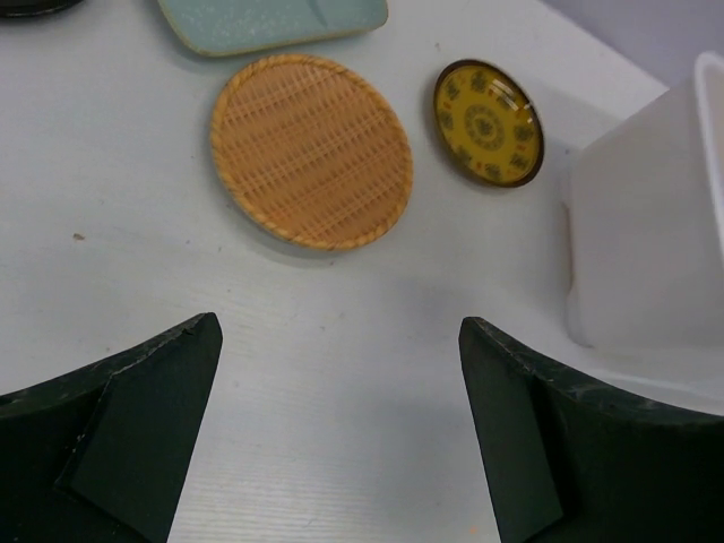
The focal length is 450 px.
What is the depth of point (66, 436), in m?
0.07
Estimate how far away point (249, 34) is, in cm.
38.1
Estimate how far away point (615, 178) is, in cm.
43.0
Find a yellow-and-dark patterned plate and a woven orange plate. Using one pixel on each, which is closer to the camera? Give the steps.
Yellow-and-dark patterned plate: at (489, 125), depth ~ 49.0 cm
Woven orange plate: at (312, 157), depth ~ 38.1 cm
Compare the depths: 38.1 < 49.0
Answer: woven orange plate
